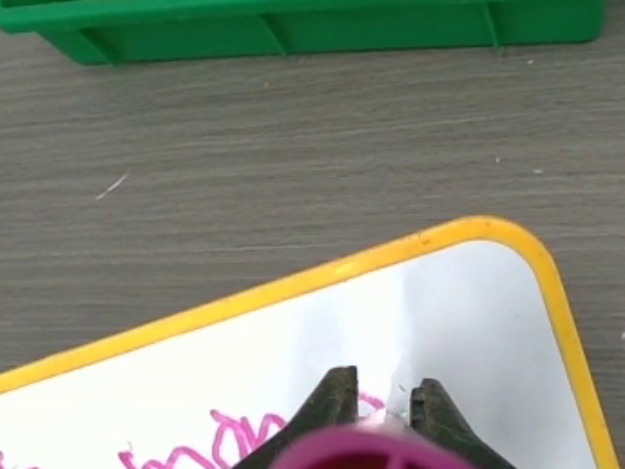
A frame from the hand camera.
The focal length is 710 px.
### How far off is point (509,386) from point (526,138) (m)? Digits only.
0.20

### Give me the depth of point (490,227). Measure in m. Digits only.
0.18

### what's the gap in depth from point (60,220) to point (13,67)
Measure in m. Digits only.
0.08

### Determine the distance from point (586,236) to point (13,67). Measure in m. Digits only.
0.42

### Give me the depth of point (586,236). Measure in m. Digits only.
0.31

